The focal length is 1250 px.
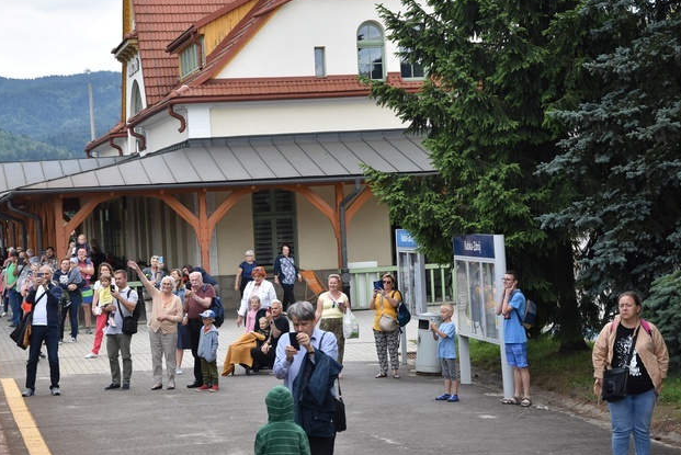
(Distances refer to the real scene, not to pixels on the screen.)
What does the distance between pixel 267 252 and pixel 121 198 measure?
498 inches

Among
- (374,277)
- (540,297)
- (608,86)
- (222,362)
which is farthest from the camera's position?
(374,277)

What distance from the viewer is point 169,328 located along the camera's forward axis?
700 inches

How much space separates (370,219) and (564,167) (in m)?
19.7

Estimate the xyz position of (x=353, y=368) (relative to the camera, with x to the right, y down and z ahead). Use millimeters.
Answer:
(206, 2213, 19603)

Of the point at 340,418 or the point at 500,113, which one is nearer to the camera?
the point at 340,418

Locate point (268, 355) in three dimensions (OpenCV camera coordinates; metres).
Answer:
(-1.10, 1.95, 19.04)

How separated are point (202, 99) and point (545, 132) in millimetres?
16611

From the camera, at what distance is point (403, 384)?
58.1 ft

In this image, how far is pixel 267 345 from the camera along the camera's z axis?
45.9 ft

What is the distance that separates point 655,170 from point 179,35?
28.0 m

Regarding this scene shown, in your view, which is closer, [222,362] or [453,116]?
[453,116]

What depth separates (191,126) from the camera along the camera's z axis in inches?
1286

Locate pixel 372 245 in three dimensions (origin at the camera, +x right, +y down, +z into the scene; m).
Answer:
(0.85, 0.47, 33.37)

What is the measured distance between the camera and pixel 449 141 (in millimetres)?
17559

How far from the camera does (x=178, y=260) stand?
36238 millimetres

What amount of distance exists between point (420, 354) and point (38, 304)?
222 inches

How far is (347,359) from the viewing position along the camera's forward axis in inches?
828

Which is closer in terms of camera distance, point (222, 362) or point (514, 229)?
point (514, 229)

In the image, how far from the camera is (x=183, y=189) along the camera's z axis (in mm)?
29061

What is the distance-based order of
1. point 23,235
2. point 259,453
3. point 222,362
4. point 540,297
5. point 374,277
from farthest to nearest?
point 23,235, point 374,277, point 222,362, point 540,297, point 259,453

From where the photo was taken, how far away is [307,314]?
29.6ft

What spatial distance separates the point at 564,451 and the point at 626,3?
4829 millimetres
